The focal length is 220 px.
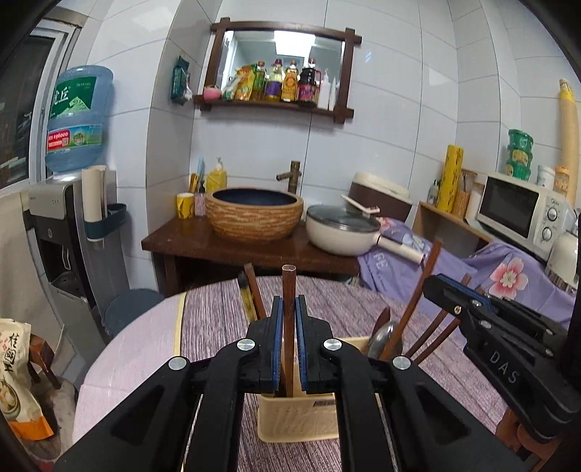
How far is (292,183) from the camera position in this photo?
1.002 meters

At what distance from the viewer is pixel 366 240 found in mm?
725

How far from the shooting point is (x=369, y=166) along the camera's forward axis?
105.8 centimetres

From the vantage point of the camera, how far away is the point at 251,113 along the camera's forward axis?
3.093 feet

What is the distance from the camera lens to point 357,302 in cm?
53.4

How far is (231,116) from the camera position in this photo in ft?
3.098

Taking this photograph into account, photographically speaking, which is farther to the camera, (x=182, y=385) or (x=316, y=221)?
(x=316, y=221)

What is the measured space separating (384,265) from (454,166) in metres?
0.708

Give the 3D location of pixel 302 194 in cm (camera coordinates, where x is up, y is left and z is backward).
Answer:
(25.1, -6.3, -111.0)

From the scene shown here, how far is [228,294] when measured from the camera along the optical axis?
1.597ft

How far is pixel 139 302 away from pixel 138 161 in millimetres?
553

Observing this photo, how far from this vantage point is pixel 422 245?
71.9 centimetres

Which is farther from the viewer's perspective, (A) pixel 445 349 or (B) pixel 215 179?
(B) pixel 215 179

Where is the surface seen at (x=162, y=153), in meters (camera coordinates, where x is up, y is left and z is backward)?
(0.365, 0.515, -0.739)

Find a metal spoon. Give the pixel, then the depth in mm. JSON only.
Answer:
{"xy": [381, 336], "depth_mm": 194}

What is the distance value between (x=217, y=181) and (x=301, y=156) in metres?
0.425

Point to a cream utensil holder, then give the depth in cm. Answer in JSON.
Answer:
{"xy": [301, 421], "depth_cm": 17.3}

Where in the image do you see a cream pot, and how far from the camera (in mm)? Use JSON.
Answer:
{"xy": [341, 232], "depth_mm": 709}

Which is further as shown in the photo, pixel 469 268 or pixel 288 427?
pixel 469 268

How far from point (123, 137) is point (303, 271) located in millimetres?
846

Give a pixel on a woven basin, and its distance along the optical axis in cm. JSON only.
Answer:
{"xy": [254, 214], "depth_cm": 69.9}

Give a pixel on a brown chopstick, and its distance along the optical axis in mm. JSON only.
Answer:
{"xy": [289, 291], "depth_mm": 117}

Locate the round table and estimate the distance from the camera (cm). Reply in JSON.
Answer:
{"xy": [218, 312], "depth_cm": 42.8}
